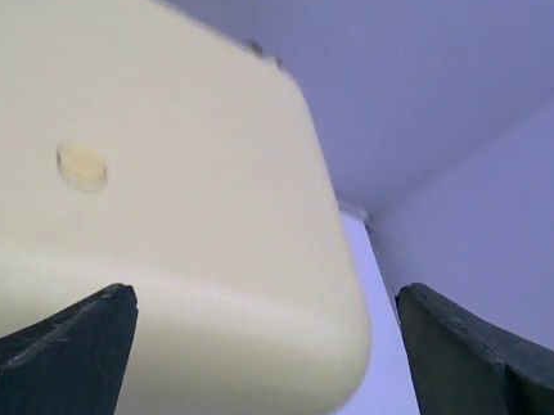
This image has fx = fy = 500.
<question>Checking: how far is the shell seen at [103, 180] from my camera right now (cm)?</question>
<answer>27.2 centimetres</answer>
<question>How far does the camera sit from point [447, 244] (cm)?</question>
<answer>92.5 centimetres</answer>
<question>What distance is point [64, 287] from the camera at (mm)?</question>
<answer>223 millimetres</answer>
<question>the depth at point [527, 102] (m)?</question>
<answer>0.891 metres</answer>
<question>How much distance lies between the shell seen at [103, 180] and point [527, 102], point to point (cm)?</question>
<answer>84.2 centimetres</answer>
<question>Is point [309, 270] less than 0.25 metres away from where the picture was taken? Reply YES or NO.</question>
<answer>NO</answer>
